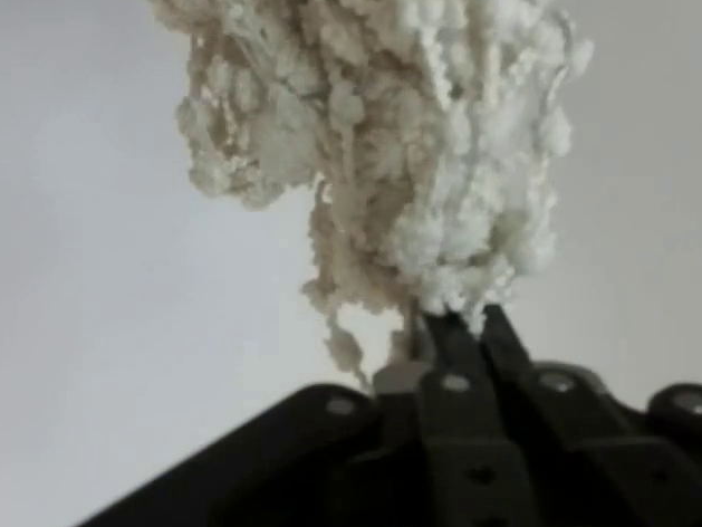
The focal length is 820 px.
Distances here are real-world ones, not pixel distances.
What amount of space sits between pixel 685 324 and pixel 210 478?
52.7 cm

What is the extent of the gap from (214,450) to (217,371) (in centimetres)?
52.1

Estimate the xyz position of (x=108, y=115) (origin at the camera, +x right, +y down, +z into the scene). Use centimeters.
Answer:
(-18.8, -11.4, 62.3)

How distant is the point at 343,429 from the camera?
11.5cm

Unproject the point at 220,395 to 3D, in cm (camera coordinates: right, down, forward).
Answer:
(-10.0, 10.1, 62.0)

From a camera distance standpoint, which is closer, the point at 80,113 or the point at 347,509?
the point at 347,509

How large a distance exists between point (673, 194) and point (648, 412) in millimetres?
474

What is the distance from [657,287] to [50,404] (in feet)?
1.517

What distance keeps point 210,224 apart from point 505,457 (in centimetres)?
52.9

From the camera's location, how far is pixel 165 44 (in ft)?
2.010

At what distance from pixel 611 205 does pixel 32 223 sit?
434mm

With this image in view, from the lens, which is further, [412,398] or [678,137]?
[678,137]

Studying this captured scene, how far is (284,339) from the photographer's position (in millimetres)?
612

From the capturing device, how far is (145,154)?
0.619m

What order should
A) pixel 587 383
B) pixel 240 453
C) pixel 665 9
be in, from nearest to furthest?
pixel 240 453 → pixel 587 383 → pixel 665 9

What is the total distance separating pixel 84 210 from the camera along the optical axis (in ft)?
2.063

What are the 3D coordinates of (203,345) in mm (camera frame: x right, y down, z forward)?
(-113, 63, 620)

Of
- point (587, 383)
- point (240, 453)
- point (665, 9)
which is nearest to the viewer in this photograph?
point (240, 453)

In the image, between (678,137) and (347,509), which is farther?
(678,137)

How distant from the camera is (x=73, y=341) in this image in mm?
634

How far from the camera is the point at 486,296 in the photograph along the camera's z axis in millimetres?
159

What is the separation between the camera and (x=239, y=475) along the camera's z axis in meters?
0.103

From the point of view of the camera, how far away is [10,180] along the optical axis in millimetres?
638
